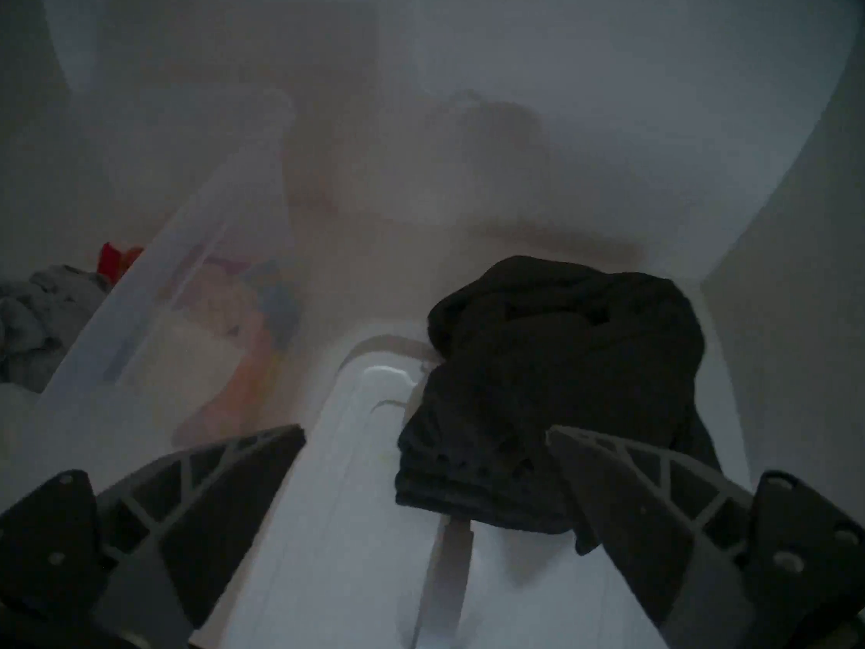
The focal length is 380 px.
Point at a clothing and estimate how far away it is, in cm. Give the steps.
Pixel: (544, 344)
Endpoints: (428, 379), (699, 419)
Size in pixels = √((699 − 428)² + (419 − 379)²) = 274 px
True size ≈ 22.2 cm
Depth = focal length × true size ÷ size in pixels = 380 × 22.2 ÷ 274 = 30.8 cm
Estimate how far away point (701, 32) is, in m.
0.276
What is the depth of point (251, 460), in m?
0.082
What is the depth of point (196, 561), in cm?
6.3
